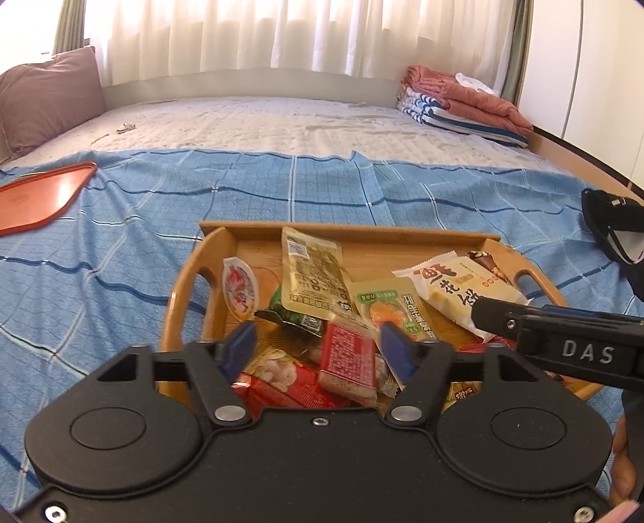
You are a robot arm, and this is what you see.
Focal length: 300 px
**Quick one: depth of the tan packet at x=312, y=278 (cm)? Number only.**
24.5

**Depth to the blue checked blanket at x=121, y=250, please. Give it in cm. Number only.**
28.0

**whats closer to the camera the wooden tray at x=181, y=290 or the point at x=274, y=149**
wooden tray at x=181, y=290

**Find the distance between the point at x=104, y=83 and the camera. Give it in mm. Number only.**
1051

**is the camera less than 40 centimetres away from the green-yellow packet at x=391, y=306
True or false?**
true

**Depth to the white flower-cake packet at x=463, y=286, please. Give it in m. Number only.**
0.249

